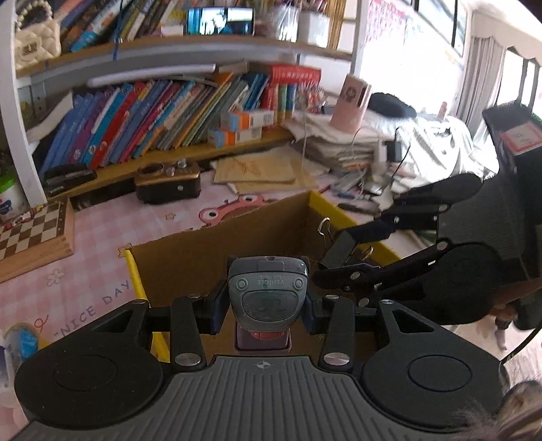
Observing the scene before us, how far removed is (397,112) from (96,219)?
1388mm

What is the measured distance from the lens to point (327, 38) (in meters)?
0.57

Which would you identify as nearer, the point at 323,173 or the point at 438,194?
the point at 438,194

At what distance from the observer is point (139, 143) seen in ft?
1.79

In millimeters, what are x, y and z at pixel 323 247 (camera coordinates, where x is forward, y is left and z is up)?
(334, -84, -29)

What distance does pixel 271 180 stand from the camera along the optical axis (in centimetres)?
56.7

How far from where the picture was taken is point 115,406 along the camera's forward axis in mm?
38

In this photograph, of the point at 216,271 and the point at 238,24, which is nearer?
the point at 216,271

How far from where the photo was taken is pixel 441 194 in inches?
6.27

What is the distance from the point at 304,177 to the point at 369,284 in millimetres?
474

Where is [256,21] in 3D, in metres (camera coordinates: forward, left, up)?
(0.455, 0.012, 0.482)

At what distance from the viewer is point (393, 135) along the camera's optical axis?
0.65m

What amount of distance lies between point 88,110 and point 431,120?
220.3cm

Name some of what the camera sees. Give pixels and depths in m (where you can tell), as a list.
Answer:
- pink checked mat (95, 278): 0.324 m
- clip (340, 249): 0.202 m
- chessboard box (34, 234)
- open cardboard box (210, 251): 0.281 m
- grey toy car (268, 295): 0.109 m
- brown case (168, 183): 0.464 m

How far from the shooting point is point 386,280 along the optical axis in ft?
0.45

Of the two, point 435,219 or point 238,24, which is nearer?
point 435,219

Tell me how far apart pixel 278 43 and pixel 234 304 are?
2.067 feet

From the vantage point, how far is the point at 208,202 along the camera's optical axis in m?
0.50
